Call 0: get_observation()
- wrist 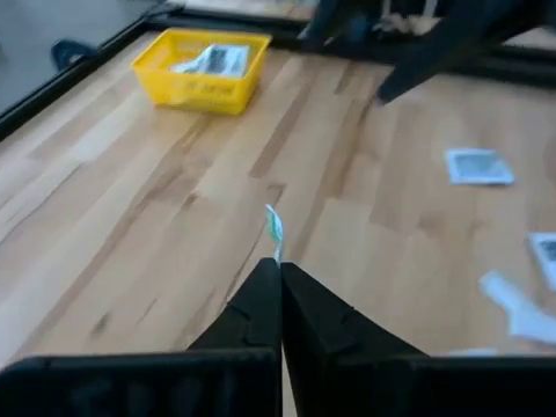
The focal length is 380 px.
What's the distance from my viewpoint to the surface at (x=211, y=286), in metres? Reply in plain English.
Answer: The range from the camera to the surface at (x=211, y=286) is 0.309 meters.
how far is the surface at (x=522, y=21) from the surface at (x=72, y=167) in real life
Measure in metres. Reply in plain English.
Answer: The actual distance between the surface at (x=72, y=167) and the surface at (x=522, y=21) is close to 0.418 meters.
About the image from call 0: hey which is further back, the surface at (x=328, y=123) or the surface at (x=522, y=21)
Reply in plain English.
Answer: From the camera's viewpoint, the farther of the surface at (x=328, y=123) and the surface at (x=522, y=21) is the surface at (x=328, y=123).
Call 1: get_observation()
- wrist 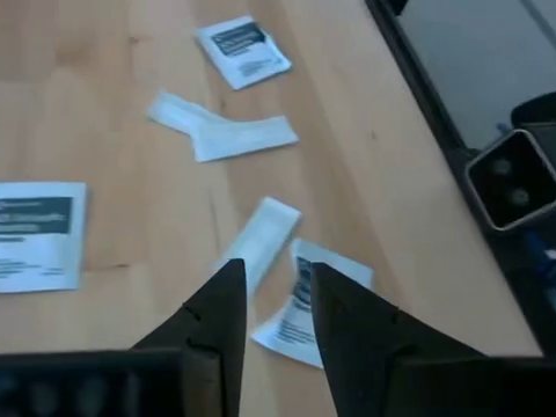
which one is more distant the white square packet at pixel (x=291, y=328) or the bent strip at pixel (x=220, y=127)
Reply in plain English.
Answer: Comparing how far the white square packet at pixel (x=291, y=328) and the bent strip at pixel (x=220, y=127) are from the camera, the farther is the bent strip.
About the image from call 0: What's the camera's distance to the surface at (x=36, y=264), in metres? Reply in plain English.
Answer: The camera depth at the surface at (x=36, y=264) is 0.320 meters.
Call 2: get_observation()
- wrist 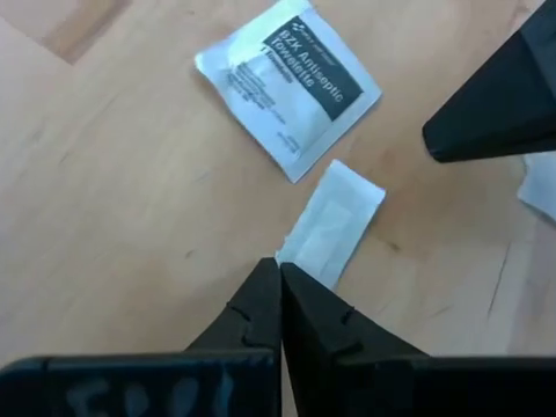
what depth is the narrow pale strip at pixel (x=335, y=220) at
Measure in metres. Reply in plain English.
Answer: From where the picture was taken, the narrow pale strip at pixel (x=335, y=220) is about 0.126 meters away.
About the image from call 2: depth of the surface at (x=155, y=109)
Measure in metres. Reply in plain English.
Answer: The z-distance from the camera to the surface at (x=155, y=109) is 0.110 meters.
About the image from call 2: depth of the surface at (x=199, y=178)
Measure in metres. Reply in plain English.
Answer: The surface at (x=199, y=178) lies at roughly 0.111 meters from the camera.
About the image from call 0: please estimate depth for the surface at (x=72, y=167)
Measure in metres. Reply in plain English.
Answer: The camera is separated from the surface at (x=72, y=167) by 0.408 meters.
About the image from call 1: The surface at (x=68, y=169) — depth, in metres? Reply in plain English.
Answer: The distance from the camera to the surface at (x=68, y=169) is 0.189 meters.
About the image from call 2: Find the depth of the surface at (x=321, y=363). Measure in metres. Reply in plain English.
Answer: The distance from the camera to the surface at (x=321, y=363) is 0.066 meters.
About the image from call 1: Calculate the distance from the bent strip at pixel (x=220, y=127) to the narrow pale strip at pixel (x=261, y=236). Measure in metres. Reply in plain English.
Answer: The vector from the bent strip at pixel (x=220, y=127) to the narrow pale strip at pixel (x=261, y=236) has a length of 0.072 meters.
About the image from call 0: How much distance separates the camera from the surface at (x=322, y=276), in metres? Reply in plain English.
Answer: The camera sees the surface at (x=322, y=276) at a depth of 0.317 meters.
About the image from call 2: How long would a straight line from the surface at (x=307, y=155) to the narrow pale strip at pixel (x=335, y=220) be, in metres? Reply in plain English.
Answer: The surface at (x=307, y=155) and the narrow pale strip at pixel (x=335, y=220) sit about 0.023 meters from each other.
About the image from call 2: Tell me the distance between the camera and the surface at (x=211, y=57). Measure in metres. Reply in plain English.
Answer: The distance from the camera to the surface at (x=211, y=57) is 0.121 meters.
